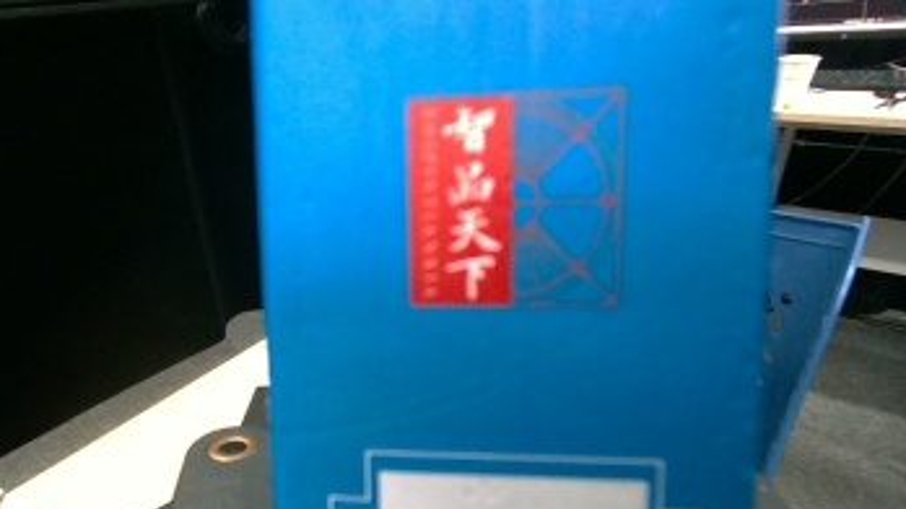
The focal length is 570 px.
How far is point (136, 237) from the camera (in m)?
1.37
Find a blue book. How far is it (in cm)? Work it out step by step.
Location: (515, 149)
Opposite edges: (268, 311), (761, 311)
Span in the image = 761 - 268 = 493 px
True span ≈ 4.4 cm
Distance from the camera = focal length · true span / span in the image = 570 · 4.4 / 493 = 5.1 cm
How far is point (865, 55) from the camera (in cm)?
156.7
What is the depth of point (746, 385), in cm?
4.9
